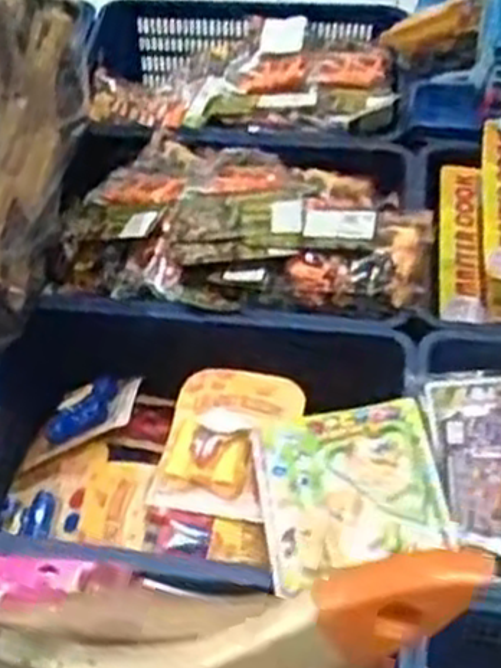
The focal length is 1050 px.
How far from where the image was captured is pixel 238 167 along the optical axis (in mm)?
1816

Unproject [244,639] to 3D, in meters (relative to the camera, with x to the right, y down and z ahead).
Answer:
(-0.002, 0.088, 0.299)

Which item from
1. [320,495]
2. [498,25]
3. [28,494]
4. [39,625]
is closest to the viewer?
[39,625]

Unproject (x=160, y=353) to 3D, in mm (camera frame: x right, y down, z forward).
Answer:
(-141, 31, 1641)

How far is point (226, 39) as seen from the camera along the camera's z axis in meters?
2.244

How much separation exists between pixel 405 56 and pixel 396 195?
0.950ft

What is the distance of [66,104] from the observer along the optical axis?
5.883 feet

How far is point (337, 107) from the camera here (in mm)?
1975

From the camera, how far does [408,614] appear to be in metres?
0.294

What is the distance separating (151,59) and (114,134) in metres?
0.467

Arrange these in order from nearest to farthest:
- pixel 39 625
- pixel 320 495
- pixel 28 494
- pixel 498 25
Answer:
pixel 39 625 < pixel 320 495 < pixel 28 494 < pixel 498 25

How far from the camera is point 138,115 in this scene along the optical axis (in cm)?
212.7

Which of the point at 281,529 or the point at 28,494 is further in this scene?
the point at 28,494

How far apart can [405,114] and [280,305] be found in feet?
1.554

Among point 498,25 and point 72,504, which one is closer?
point 72,504

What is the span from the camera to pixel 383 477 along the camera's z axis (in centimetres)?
138.7

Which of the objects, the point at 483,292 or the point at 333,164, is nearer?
the point at 483,292

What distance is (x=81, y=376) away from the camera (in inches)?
64.26

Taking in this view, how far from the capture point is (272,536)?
1412mm

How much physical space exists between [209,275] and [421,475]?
466 mm

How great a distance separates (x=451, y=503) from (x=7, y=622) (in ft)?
3.636

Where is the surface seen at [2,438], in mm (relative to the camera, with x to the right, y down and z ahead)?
(-381, 160, 1583)

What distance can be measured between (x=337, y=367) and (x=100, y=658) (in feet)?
4.351
